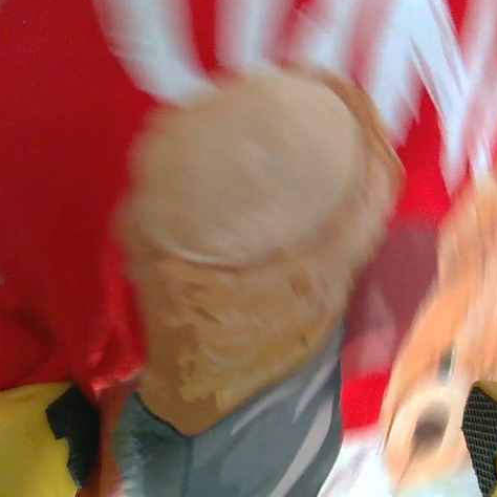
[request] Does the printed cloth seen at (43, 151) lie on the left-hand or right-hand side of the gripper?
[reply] Left
